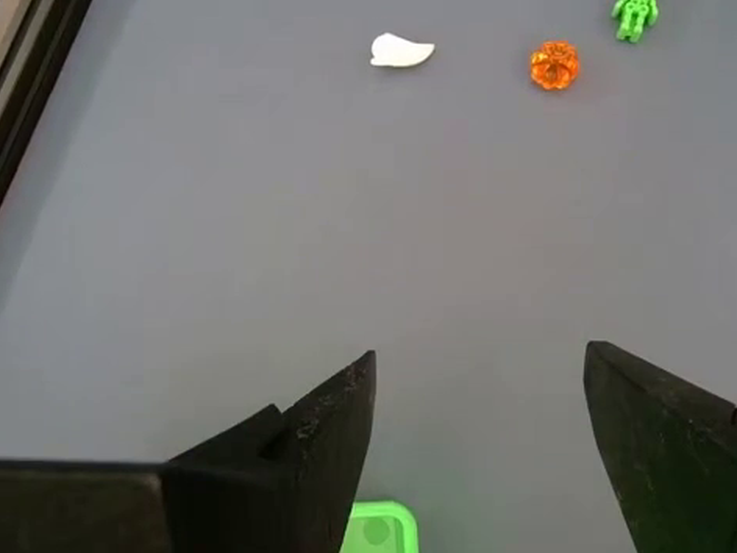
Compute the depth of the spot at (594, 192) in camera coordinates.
About 9.1 in
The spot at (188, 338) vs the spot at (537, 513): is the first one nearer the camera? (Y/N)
N
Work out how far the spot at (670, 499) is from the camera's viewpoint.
About 2.7 in
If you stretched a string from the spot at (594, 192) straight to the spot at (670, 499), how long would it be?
About 7.4 in
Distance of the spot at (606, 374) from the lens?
About 3.4 in
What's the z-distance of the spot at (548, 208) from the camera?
About 9.2 in
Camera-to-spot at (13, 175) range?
About 11.9 in
